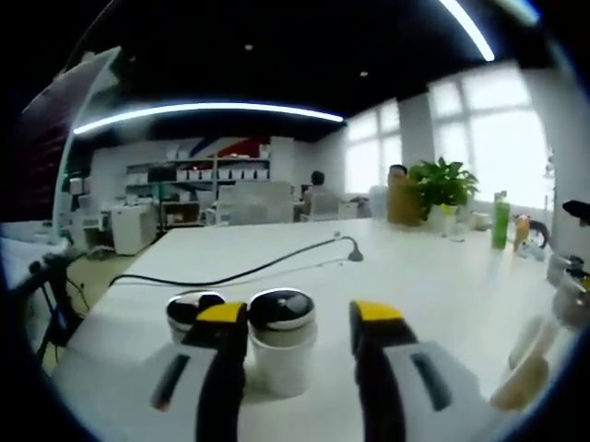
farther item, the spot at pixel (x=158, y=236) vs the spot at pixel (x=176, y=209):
spot at pixel (x=176, y=209)
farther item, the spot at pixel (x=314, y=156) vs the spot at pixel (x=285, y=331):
spot at pixel (x=314, y=156)
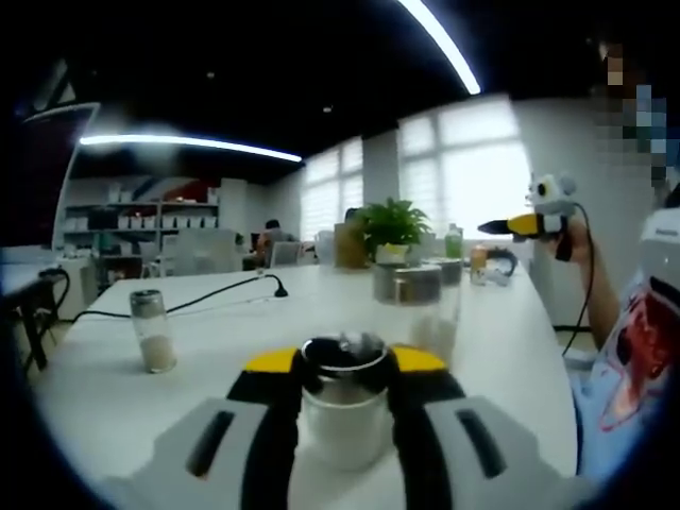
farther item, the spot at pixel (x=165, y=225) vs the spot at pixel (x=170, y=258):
spot at pixel (x=165, y=225)
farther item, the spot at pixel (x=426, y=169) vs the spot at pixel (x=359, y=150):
spot at pixel (x=359, y=150)
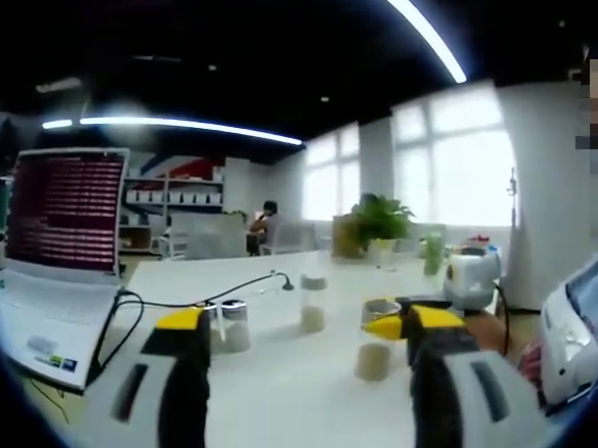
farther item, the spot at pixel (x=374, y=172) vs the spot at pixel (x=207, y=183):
spot at pixel (x=207, y=183)
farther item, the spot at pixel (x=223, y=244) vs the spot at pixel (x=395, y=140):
spot at pixel (x=395, y=140)
